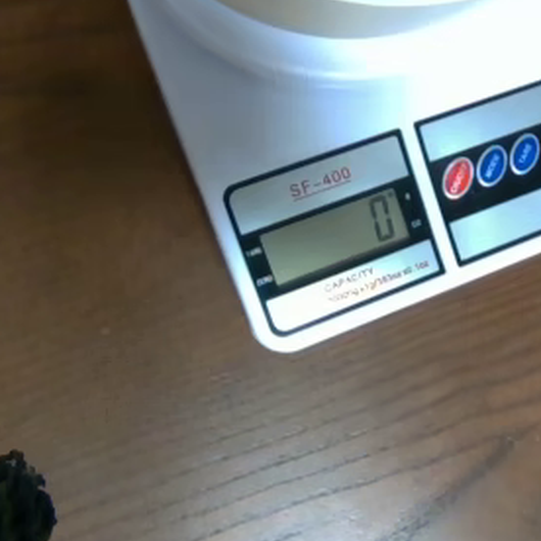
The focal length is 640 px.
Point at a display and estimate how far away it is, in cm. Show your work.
Pixel: (359, 228)
Endpoints: (269, 260), (400, 213)
Size in the image = sqrt((400 - 269)**2 + (260 - 213)**2) = 139 px
True size ~ 5.0 cm
Distance from the camera = focal length * true size / size in the image = 640 * 5.0 / 139 = 23.0 cm
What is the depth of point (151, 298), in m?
0.229
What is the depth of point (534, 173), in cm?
24.1
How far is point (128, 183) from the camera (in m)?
0.229
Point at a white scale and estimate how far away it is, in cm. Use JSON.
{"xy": [398, 155], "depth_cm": 22.8}
